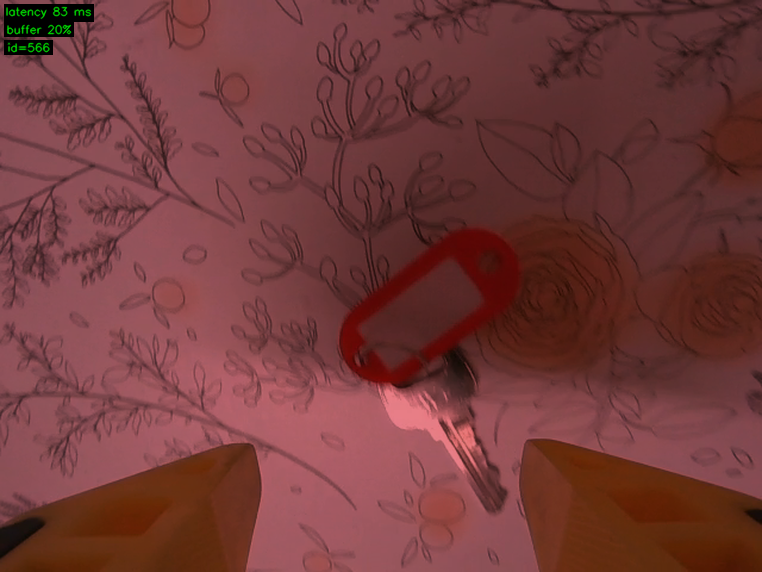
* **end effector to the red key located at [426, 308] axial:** 3.1 centimetres
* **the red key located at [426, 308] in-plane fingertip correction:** 0.9 centimetres right; 1.9 centimetres up
